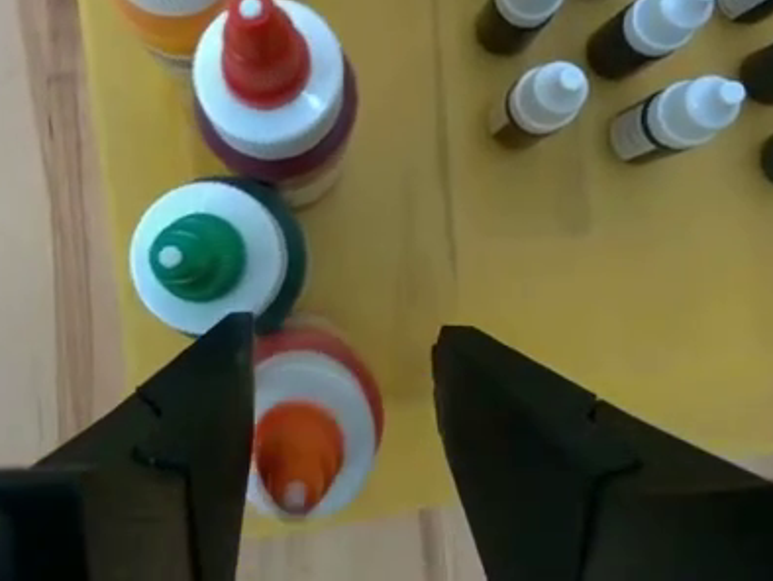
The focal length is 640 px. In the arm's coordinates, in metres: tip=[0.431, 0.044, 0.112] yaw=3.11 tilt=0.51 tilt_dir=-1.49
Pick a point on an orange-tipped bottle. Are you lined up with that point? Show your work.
Orange-tipped bottle: at (303, 434)
Where the gripper would land: (345, 339)
Gap right in the picture ≈ -0.009 m
Gap up in the picture ≈ -0.015 m
Picture right, in the arm's axes = (cos(yaw), sin(yaw)) = (cos(3.11), sin(3.11)) = (-1.000, 0.032)
Picture up, in the arm's axes = (-sin(yaw), cos(yaw)) = (-0.032, -1.000)
Move = gap right × picture right + gap up × picture up = -0.009 × (-1.000, 0.032) + (-0.015) × (-0.032, -1.000) = (0.009, 0.015) m
New position = tip + move = (0.431, 0.044) + (0.009, 0.015) = (0.440, 0.059) m
Length of the move = √(0.009² + 0.015²) = 0.017 m
Lined up (within 0.02 m)? 0.017 < 0.02, so yes
